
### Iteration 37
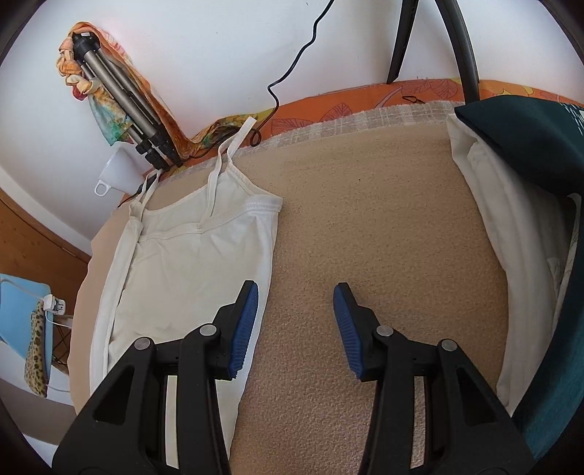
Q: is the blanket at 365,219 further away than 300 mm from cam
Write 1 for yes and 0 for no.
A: 0

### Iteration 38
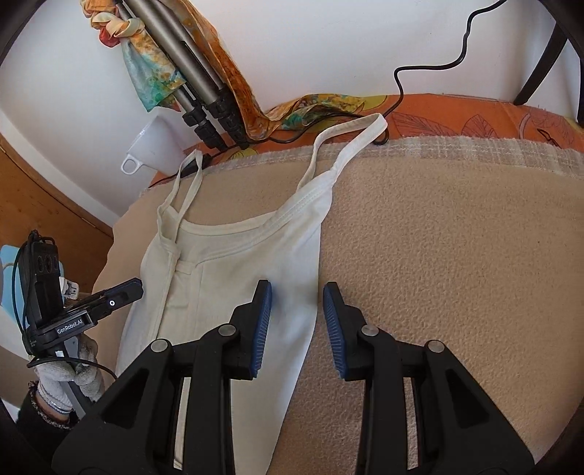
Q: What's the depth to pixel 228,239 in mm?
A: 182
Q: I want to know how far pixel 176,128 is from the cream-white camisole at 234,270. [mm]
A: 327
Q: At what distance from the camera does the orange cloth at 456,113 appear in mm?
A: 151

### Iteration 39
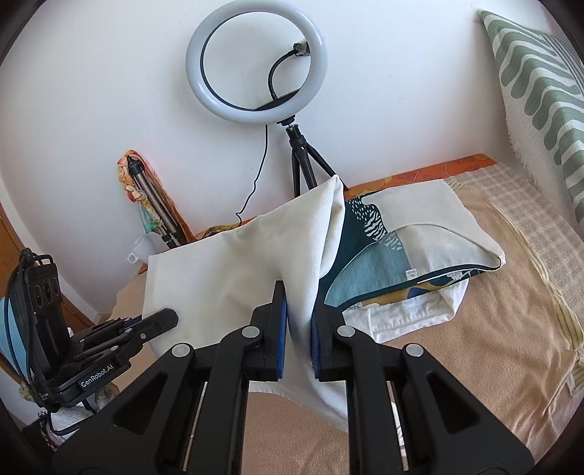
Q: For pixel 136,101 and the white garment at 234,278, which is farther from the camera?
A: pixel 136,101
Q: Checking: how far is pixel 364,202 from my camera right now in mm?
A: 347
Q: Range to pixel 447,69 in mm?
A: 323
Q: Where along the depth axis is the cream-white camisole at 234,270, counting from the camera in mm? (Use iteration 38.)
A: 160
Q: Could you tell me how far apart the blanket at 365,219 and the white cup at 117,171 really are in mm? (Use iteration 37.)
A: 472
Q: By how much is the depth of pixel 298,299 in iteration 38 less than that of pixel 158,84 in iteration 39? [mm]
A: 250
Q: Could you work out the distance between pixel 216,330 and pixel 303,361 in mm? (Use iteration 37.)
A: 62
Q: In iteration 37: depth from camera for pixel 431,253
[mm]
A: 110
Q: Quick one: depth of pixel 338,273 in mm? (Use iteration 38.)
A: 129
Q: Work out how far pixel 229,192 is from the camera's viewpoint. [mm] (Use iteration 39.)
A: 558
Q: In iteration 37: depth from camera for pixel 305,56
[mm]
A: 216
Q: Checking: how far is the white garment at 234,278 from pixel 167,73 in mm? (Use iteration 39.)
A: 505
